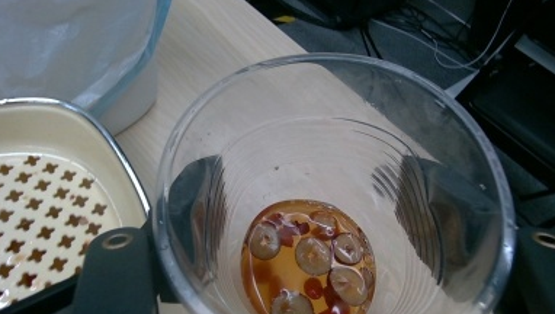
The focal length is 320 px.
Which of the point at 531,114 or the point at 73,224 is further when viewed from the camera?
the point at 531,114

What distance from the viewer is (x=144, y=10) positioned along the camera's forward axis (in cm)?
20.9

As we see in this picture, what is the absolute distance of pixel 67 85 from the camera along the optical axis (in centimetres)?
21.2

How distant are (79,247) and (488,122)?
1053mm

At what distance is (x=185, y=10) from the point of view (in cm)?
46.5

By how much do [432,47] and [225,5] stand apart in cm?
176.2

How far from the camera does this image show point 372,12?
1.81 m

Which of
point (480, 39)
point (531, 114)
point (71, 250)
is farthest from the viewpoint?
point (480, 39)

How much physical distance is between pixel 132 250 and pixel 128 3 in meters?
0.19

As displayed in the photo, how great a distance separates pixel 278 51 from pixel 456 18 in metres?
1.94

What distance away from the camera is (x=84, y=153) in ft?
0.59

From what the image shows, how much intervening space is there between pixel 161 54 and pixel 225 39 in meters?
0.09

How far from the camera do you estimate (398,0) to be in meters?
1.93

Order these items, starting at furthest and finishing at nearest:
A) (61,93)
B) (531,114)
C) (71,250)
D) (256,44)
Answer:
(531,114) > (256,44) > (61,93) > (71,250)

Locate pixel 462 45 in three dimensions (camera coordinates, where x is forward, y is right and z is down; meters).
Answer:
(1.898, 1.135, -0.681)

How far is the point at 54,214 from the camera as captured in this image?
16.5 centimetres

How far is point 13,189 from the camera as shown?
0.17 metres

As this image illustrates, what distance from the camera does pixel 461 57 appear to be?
1.87 meters

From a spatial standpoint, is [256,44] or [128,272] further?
[256,44]

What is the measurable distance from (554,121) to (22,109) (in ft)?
4.03

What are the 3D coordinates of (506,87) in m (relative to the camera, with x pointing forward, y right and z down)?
(0.968, 0.718, -0.217)

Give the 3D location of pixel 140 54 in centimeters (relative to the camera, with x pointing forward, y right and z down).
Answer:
(23.9, -10.3, -7.7)
